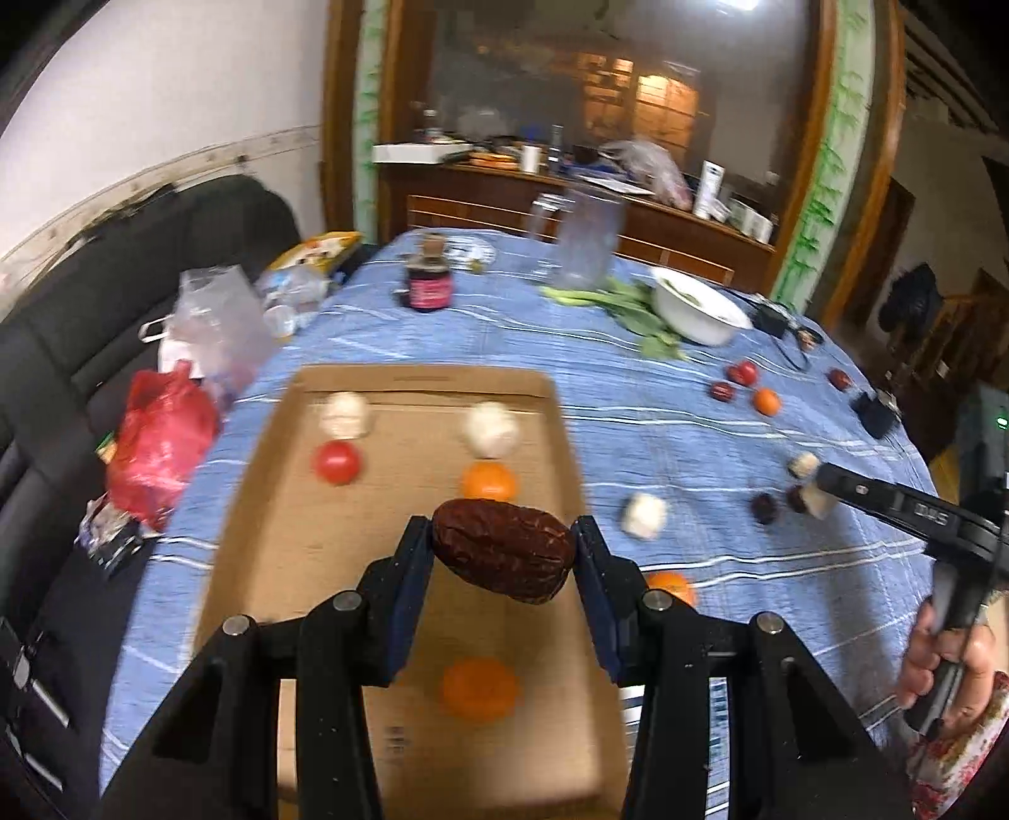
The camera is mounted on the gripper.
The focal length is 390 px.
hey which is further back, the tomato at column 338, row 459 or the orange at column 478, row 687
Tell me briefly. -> The tomato.
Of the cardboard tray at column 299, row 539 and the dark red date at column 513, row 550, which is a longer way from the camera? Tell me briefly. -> I think the cardboard tray.
